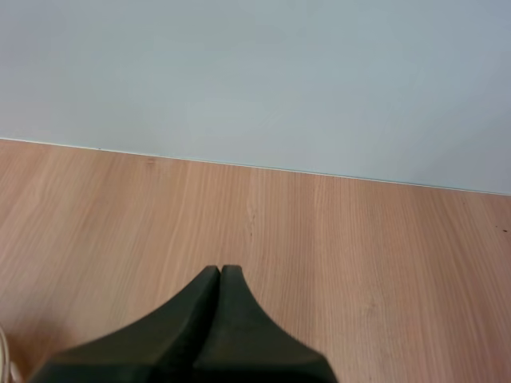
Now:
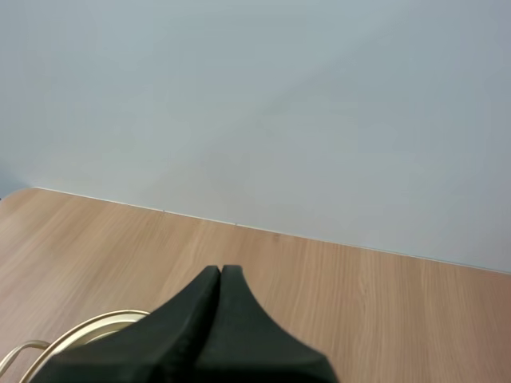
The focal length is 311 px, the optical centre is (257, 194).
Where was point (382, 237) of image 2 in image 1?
[273, 153]
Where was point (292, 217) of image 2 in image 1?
[165, 135]
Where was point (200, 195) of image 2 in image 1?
[36, 113]
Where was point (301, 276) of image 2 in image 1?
[180, 206]
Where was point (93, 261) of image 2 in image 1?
out of view
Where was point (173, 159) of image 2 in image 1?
out of view
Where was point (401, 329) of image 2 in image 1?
[289, 253]
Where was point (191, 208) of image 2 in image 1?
[33, 131]
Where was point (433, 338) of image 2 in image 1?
[321, 259]
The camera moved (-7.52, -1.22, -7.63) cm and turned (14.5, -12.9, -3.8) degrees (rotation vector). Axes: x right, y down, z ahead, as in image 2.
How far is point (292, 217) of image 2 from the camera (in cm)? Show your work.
Same point in image 1: (165, 135)
Lens distortion: small
Without the rotation = (165, 135) rotated by (-14.5, 12.9, 3.8) degrees = (240, 212)
Disparity in x = 240 − 292 = -52 px
Pixels from centre = 240 − 257 = -17 px
Depth = (focal length × move right − pixels from centre × move ahead) / disparity = (311 × (-7.52) − (-17) × (-7.63)) / (-52) = (-2338.72 − 129.71) / (-52) = -2468.43 / (-52) = 47.5 cm
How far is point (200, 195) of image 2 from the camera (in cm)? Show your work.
Same point in image 1: (36, 113)
Lens distortion: small
Without the rotation = (36, 113) rotated by (-14.5, 12.9, 3.8) degrees = (136, 188)
Disparity in x = 136 − 200 = -64 px
Pixels from centre = 136 − 257 = -121 px
Depth = (focal length × move right − pixels from centre × move ahead) / disparity = (311 × (-7.52) − (-121) × (-7.63)) / (-64) = (-2338.72 − 923.23) / (-64) = -3261.95 / (-64) = 51.0 cm
